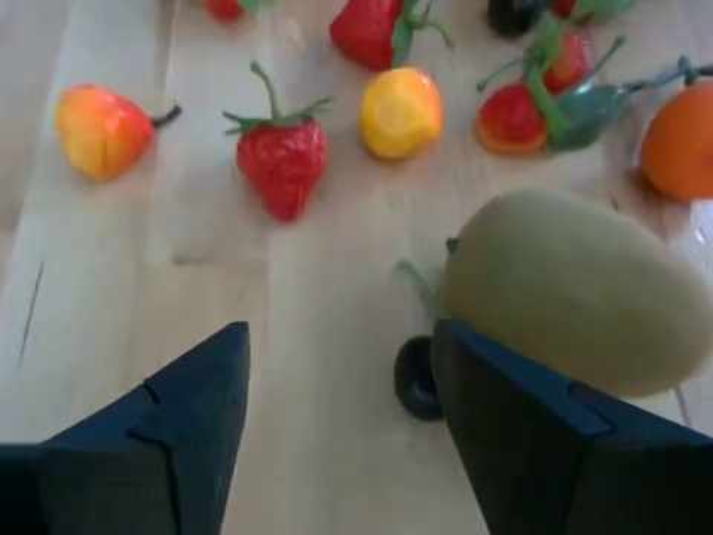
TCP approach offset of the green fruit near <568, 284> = 18 millimetres
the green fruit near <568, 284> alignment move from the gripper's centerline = Right by 57 millimetres, up by 8 millimetres
